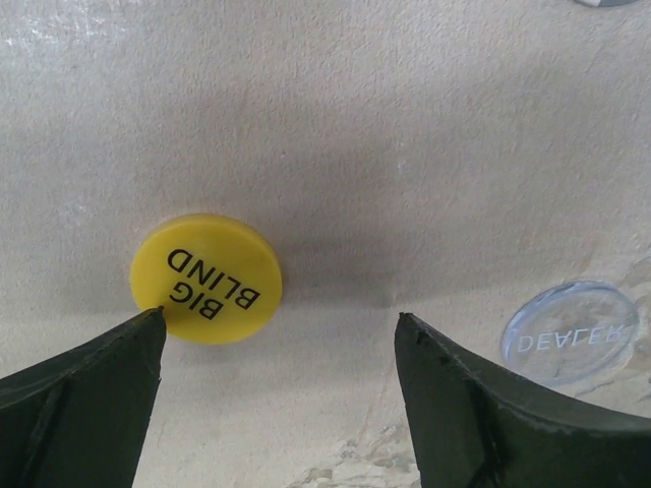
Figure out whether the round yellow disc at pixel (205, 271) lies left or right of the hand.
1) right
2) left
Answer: 2
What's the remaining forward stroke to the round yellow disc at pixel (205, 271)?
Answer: 8 millimetres
